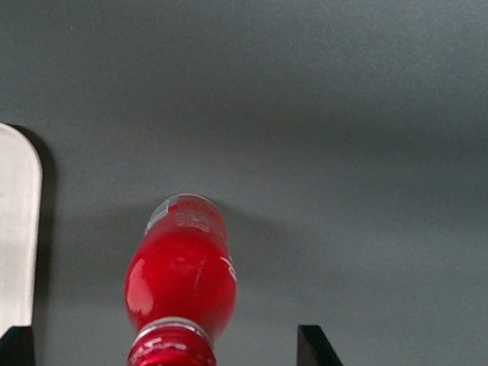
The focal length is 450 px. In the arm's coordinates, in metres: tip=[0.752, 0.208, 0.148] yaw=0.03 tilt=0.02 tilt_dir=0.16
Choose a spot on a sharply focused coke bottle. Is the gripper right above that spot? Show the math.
Sharply focused coke bottle: at (181, 285)
Where the gripper would land: (160, 334)
Gap right in the image ≈ 0.007 m
Gap up in the image ≈ 0.011 m
Image right, in the arm's axes = (cos(yaw), sin(yaw)) = (cos(0.03), sin(0.03)) = (1.000, 0.030)
Image up, in the arm's axes = (-sin(yaw), cos(yaw)) = (-0.030, 1.000)
Move = gap right × image right + gap up × image up = 0.007 × (1.000, 0.030) + 0.011 × (-0.030, 1.000) = (0.007, 0.011) m
Target = tip + move = (0.752, 0.208) + (0.007, 0.011) = (0.759, 0.219) m
Length of the move = √(0.007² + 0.011²) = 0.013 m
Lined up (within 0.02 m)? 0.013 < 0.02, so yes
